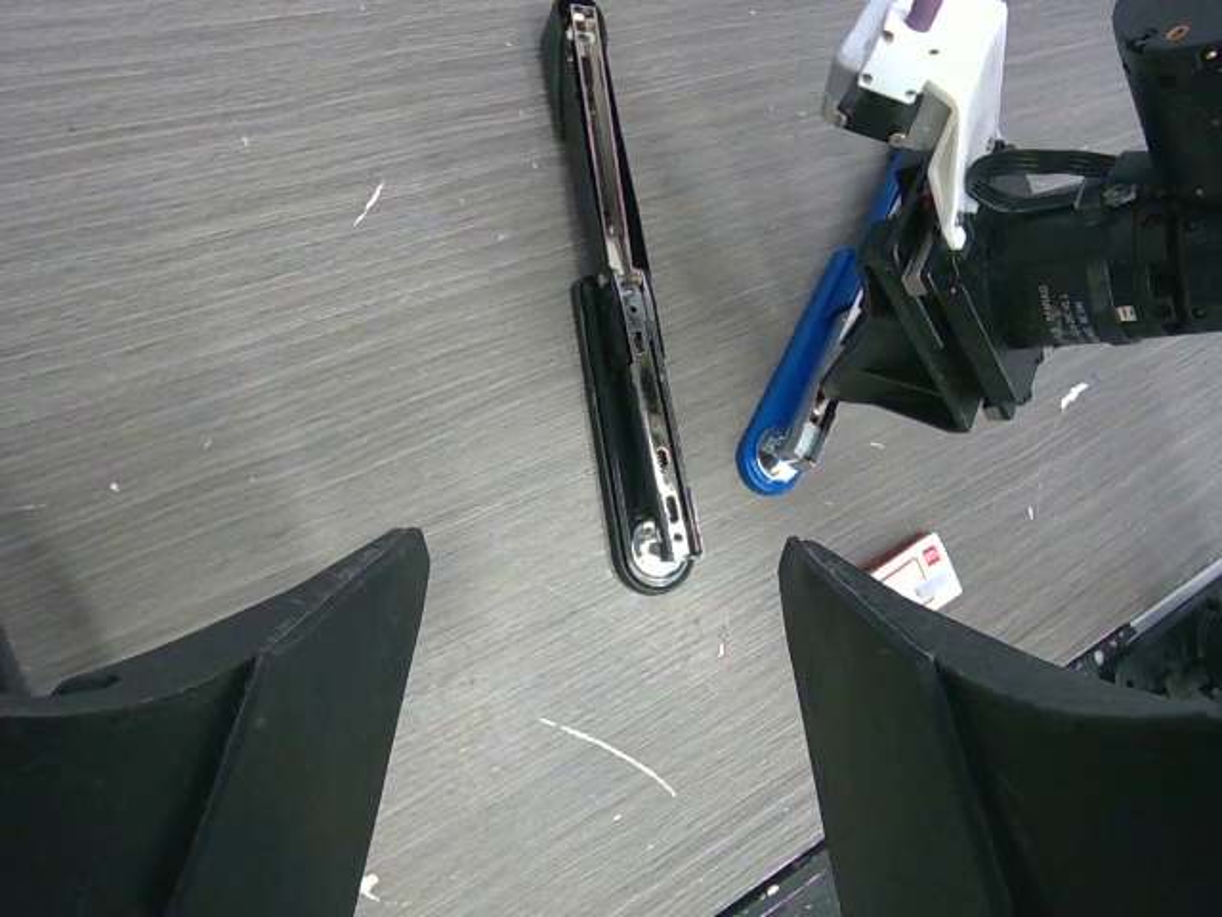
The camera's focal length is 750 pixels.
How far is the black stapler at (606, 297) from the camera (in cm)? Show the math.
True span ~ 3.9 cm
Opposite edges: (572, 303), (651, 290)
Span in pixels = sqrt((651 - 572)**2 + (303 - 290)**2) = 80 px
Distance = focal length * true span / span in pixels = 750 * 3.9 / 80 = 36.6 cm
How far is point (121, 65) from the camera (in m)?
0.306
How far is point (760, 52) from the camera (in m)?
0.430
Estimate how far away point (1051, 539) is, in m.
0.471
